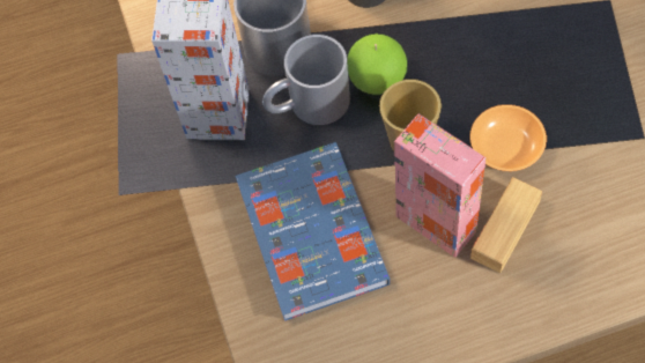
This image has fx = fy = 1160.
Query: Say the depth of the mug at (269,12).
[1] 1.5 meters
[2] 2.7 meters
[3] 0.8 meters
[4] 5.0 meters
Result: 1
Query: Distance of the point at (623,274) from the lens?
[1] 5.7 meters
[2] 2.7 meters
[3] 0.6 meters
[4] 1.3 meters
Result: 4
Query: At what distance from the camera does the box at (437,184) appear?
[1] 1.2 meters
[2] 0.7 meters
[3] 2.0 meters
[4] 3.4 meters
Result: 1
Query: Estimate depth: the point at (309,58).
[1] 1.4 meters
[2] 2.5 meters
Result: 1
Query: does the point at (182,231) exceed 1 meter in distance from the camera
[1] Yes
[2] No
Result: 1
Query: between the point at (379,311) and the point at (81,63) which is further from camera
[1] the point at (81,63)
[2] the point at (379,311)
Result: 1
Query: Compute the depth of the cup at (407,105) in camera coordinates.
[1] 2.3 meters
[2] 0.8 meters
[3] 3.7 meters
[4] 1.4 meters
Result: 4
